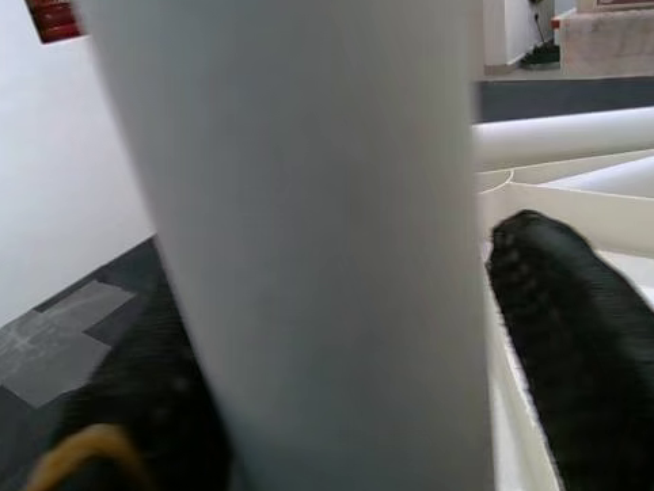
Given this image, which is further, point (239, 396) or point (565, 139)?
point (565, 139)

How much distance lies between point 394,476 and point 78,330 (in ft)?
1.134

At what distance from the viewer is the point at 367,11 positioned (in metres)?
0.055

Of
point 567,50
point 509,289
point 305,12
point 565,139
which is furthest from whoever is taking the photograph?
point 567,50

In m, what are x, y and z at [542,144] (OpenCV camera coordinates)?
(0.145, -0.068, 0.368)

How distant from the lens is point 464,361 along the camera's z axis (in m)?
0.064

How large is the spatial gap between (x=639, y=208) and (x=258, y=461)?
11.89 inches

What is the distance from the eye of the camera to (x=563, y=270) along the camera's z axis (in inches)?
2.99

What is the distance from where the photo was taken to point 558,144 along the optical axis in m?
0.370

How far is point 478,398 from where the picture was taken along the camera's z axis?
0.067 metres

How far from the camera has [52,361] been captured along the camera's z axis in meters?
0.337

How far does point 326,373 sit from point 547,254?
40mm

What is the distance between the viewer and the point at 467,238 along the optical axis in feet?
0.205

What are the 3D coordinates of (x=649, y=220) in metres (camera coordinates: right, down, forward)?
(0.177, -0.014, 0.301)

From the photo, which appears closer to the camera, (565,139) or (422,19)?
(422,19)

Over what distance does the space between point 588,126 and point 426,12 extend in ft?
1.199

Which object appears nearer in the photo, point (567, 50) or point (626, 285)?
point (626, 285)

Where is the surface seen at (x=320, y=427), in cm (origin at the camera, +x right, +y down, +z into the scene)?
(-0.1, 1.9, 6.0)

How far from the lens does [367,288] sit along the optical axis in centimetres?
5.6

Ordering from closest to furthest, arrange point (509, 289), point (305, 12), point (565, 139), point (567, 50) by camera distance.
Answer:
point (305, 12), point (509, 289), point (565, 139), point (567, 50)

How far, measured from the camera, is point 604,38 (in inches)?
40.05

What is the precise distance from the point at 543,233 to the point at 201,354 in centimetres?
5.3
